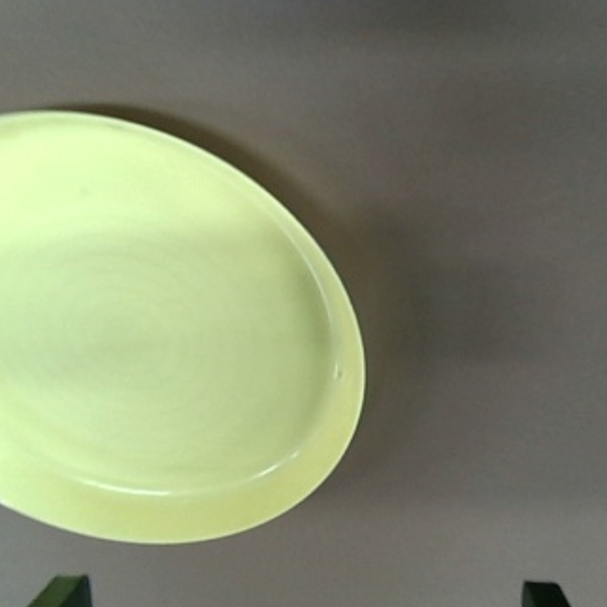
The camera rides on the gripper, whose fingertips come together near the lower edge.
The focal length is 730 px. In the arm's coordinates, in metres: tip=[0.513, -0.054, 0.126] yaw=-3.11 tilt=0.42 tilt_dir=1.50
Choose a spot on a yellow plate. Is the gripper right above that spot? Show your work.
Yellow plate: pixel (89, 317)
Spot straight below the gripper: (340, 327)
Offset right in the image ~ -0.096 m
Offset up in the image ~ 0.000 m
Image right, in the arm's axes = (cos(yaw), sin(yaw)) = (cos(-3.11), sin(-3.11)) = (-1.000, -0.032)
Image up, in the arm's axes = (-sin(yaw), cos(yaw)) = (0.032, -1.000)
Move = offset right * image right + offset up * image up = -0.096 * (-1.000, -0.032) + 0.000 * (0.032, -1.000) = (0.096, 0.003) m
Target = tip + move = (0.513, -0.054) + (0.096, 0.003) = (0.609, -0.051) m
Distance to move = sqrt(0.096**2 + 0.003**2) = 0.096 m
Lined up (within 0.02 m)? 0.096 >= 0.02, so no
